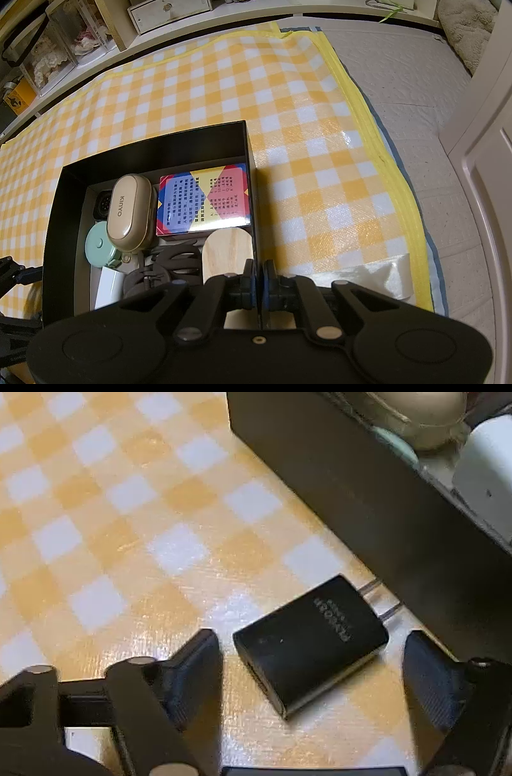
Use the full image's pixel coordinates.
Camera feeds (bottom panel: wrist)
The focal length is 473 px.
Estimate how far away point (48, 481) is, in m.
0.199
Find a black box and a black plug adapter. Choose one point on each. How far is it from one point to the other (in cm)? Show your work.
Black box: pixel (375, 506), depth ≈ 16.0 cm
Black plug adapter: pixel (311, 646), depth ≈ 14.9 cm
Gap in the image plane ≈ 5.1 cm
Depth gap = 16.0 - 14.9 = 1.1 cm
Distance = √(gap in the image plane² + depth gap²) = √(5.1² + 1.1²) = 5.2 cm
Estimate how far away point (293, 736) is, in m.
0.150
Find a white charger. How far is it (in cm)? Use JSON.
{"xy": [508, 473], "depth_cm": 17.2}
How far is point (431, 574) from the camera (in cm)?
15.3
